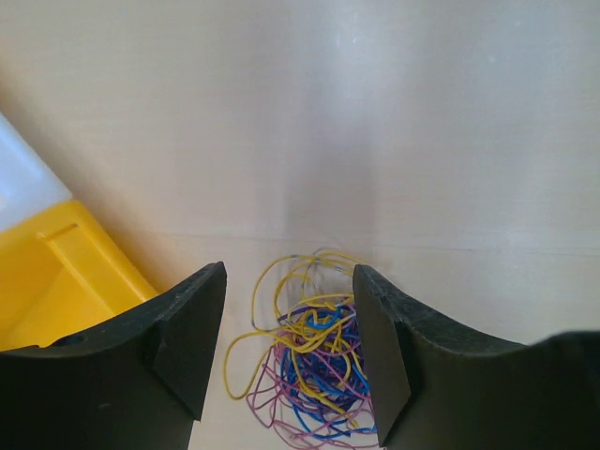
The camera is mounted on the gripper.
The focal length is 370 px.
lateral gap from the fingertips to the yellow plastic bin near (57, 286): 17.0 centimeters to the left
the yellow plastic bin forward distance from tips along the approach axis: 5.2 centimeters
